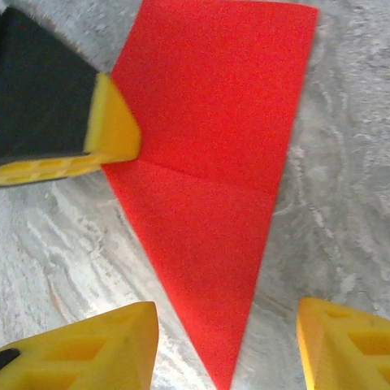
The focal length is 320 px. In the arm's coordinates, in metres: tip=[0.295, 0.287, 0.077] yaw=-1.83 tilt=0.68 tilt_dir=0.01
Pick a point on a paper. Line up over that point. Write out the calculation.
Paper: at (216, 138)
Spot straight below the gripper: (254, 295)
Gap right in the picture ≈ -0.015 m
Gap up in the picture ≈ 0.078 m
Picture right, in the arm's axes = (cos(yaw), sin(yaw)) = (cos(-1.83), sin(-1.83)) = (-0.256, -0.967)
Picture up, in the arm's axes = (-sin(yaw), cos(yaw)) = (0.967, -0.256)
Move = gap right * picture right + gap up * picture up = -0.015 * (-0.256, -0.967) + 0.078 * (0.967, -0.256) = (0.079, -0.005) m
Goal = tip + move = (0.295, 0.287) + (0.079, -0.005) = (0.374, 0.282) m
Length of the move = sqrt(0.079^2 + (-0.005)^2) = 0.079 m
Lined up already (within 0.02 m)? 0.079 >= 0.02, so no
